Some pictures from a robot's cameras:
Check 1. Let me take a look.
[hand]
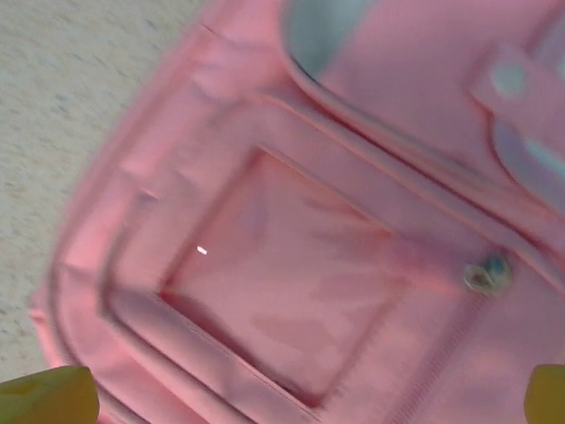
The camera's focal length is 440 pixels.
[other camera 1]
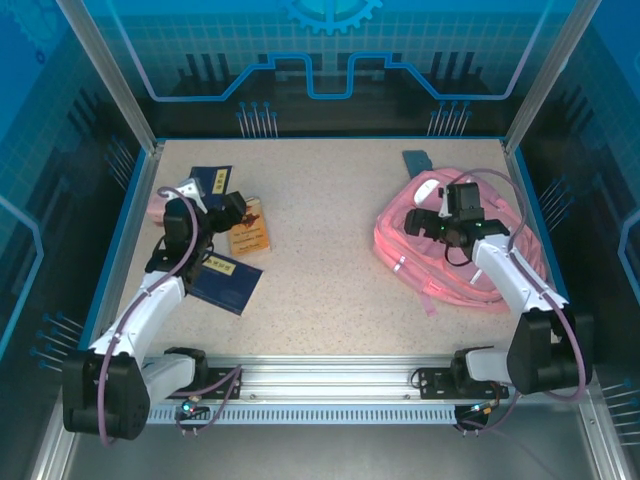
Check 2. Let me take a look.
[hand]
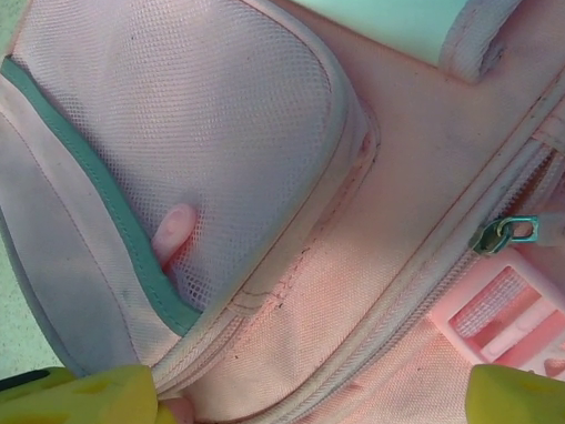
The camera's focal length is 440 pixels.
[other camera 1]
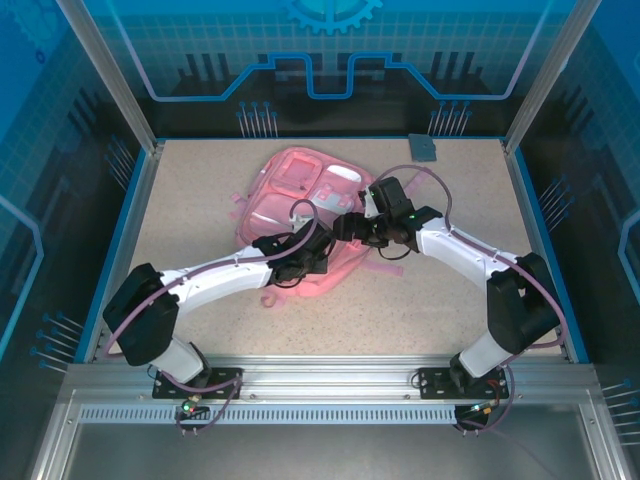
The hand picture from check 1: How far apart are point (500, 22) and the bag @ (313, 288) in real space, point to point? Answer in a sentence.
Taking depth into account, point (500, 22) and the bag @ (313, 288) are 122 mm apart.
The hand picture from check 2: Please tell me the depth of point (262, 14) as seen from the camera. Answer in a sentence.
Along the camera's viewing axis, point (262, 14) is 145 mm out.
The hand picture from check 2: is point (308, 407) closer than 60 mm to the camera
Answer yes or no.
No.
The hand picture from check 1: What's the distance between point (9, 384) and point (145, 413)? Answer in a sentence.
The distance separating point (9, 384) and point (145, 413) is roughly 95 mm.
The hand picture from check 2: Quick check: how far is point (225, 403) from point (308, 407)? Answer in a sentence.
The distance from point (225, 403) to point (308, 407) is 32 mm.
